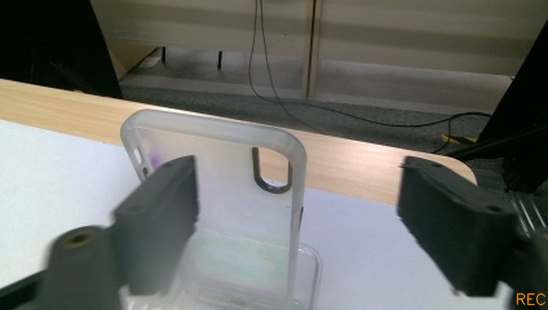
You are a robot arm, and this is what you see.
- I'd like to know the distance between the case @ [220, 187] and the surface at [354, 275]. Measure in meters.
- 0.146 meters
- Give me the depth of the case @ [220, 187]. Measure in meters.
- 0.110 meters
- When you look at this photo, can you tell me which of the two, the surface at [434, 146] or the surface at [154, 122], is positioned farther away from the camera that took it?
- The surface at [434, 146]
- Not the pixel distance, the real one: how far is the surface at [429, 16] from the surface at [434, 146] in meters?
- 0.571 meters
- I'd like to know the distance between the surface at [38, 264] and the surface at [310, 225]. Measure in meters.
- 0.217 meters
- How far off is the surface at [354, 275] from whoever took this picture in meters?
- 0.206 meters
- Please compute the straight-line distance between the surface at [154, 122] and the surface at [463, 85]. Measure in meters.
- 1.954 meters
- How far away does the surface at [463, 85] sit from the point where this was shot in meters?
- 1.624 meters
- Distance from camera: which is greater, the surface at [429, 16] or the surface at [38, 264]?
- The surface at [429, 16]
